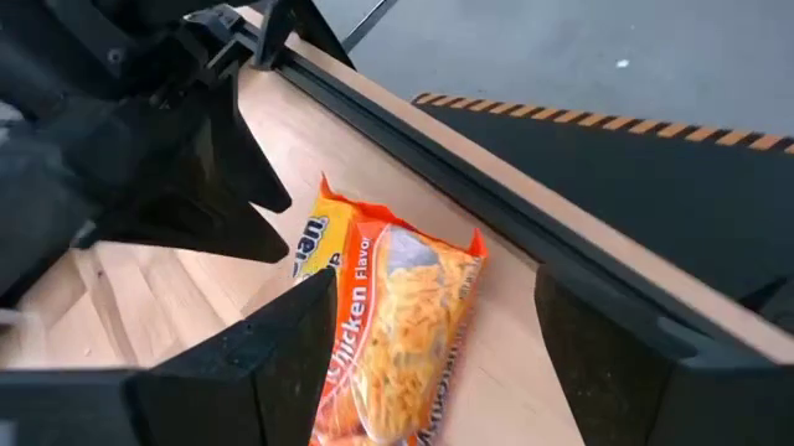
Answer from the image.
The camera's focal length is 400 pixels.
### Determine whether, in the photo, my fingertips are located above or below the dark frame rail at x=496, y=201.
Below

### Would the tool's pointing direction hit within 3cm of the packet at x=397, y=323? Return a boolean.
False

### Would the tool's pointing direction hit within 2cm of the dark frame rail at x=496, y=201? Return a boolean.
False

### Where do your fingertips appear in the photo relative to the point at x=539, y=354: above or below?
Above

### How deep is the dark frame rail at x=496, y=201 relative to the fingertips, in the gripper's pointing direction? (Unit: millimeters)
124

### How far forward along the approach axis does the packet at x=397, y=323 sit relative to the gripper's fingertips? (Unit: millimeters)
67

